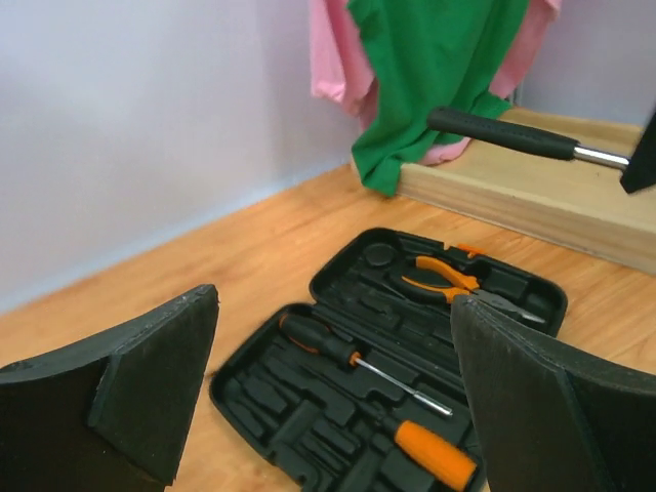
**In the camera image, which side of the hand is the thin screwdriver near x=303, y=330 on: right or left?**
left

**Moving the thin screwdriver near x=303, y=330 horizontally to reach the hammer near x=510, y=135: right or left?**
right

**Is the hammer near x=510, y=135 located up or down from the tool case near x=285, y=397, as seen in the picture?**
up

**Does the tool case near x=285, y=397 appear to the left or to the right of the hammer near x=510, y=135 in the frame?**
left

